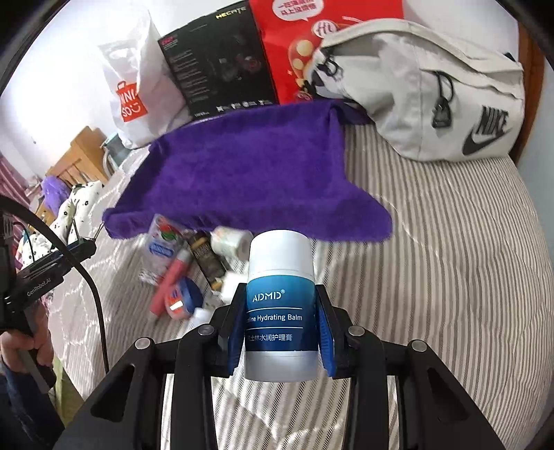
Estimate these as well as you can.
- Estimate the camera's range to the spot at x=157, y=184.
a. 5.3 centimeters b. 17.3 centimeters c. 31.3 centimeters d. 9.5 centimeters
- c.
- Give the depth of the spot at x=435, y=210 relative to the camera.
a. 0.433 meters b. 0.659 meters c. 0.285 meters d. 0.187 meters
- d.
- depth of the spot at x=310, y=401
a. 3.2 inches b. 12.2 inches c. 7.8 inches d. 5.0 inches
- d.
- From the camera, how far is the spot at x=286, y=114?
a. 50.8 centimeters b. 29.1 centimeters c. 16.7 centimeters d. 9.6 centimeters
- b.
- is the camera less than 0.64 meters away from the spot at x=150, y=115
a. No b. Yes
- b.
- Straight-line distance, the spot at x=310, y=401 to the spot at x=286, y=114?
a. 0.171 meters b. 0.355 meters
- b.
